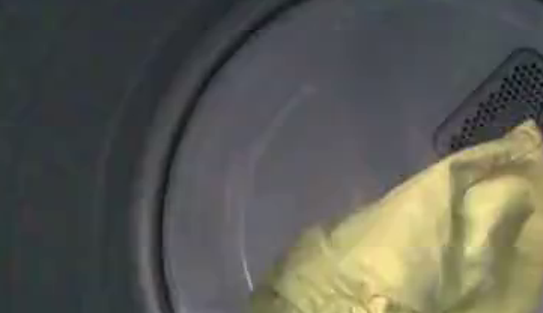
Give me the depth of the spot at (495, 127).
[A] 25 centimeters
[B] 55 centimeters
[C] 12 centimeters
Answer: [B] 55 centimeters
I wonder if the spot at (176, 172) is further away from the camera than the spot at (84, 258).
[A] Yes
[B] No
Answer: [A] Yes
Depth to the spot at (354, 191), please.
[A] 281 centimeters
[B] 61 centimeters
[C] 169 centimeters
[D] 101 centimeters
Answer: [B] 61 centimeters
